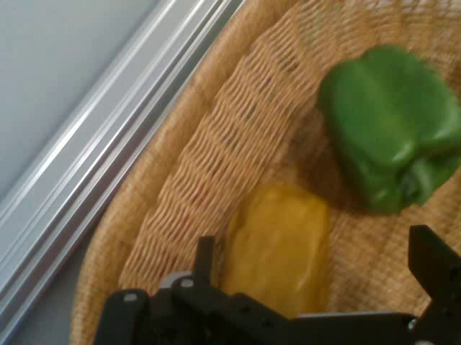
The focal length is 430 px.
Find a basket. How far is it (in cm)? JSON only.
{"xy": [217, 143], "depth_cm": 27.1}
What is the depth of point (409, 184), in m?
0.235
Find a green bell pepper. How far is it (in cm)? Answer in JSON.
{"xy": [389, 136], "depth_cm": 22.0}
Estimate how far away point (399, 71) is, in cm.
23.3
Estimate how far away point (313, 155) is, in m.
0.287
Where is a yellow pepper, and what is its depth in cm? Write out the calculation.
Location: (277, 245)
Opposite edges: (224, 243), (328, 254)
Span in pixels = √((328 − 224)² + (254 − 243)²) = 105 px
Physical span ≈ 5.6 cm
Distance = focal length × physical span ÷ span in pixels = 430 × 5.6 ÷ 105 = 22.9 cm
